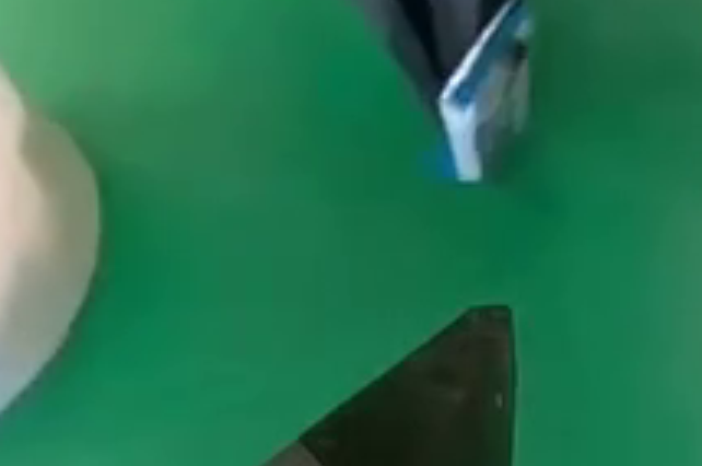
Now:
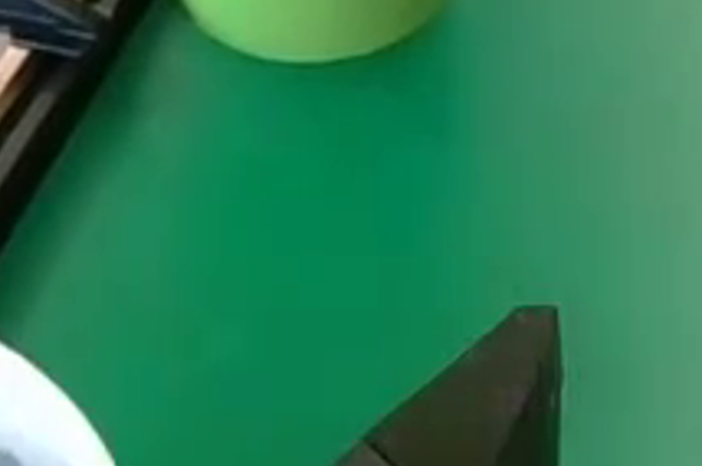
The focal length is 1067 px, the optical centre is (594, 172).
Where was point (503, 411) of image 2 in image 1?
on the gripper
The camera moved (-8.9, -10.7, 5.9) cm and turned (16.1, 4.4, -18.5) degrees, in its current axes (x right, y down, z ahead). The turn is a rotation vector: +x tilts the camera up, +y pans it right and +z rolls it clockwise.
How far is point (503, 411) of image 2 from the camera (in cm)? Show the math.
In image 1: it moves with the camera, so can't triangulate
Estimated depth: about 7.9 cm
